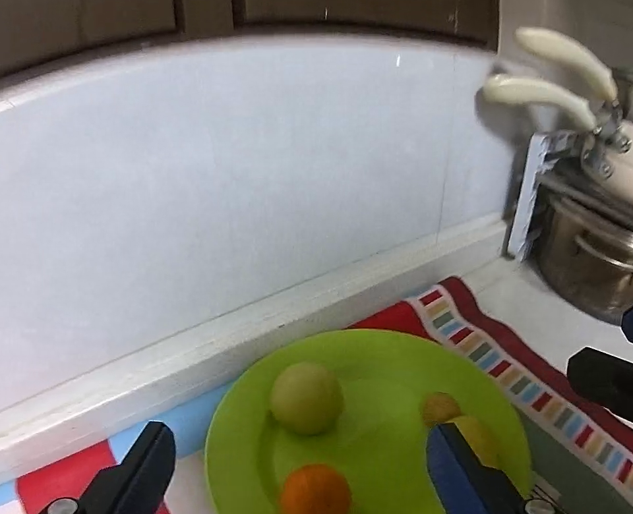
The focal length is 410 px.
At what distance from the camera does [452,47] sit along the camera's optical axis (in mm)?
360

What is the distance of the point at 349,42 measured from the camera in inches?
10.40

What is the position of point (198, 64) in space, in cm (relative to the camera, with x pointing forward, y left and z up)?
(20.8, 6.5, 11.3)

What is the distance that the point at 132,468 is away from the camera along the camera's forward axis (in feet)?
0.260

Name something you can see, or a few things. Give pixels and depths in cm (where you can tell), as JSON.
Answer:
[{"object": "small brownish-yellow fruit", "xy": [441, 406], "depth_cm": 26.1}, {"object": "colourful patchwork cloth mat", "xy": [556, 395], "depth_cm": 29.0}, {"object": "steel pot", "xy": [602, 263]}, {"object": "orange tangerine", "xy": [314, 497], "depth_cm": 19.0}, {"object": "pale green round fruit", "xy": [306, 399], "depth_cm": 24.9}]

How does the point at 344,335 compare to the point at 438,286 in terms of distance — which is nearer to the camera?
the point at 344,335

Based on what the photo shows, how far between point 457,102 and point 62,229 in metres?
0.339

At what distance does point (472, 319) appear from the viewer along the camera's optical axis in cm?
37.3

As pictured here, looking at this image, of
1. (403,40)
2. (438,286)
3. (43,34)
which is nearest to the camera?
(43,34)

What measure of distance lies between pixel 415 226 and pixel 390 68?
157mm

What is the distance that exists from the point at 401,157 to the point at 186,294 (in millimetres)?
207

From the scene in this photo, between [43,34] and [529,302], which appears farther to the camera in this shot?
[529,302]

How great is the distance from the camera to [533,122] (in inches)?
17.38

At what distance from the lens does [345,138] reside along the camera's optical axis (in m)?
0.293

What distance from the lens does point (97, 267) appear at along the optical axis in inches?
8.67

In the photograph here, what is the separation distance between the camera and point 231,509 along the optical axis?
7.88 inches

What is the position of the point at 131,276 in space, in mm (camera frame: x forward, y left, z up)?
(237, 116, -9)

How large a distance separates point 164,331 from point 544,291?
0.411 metres
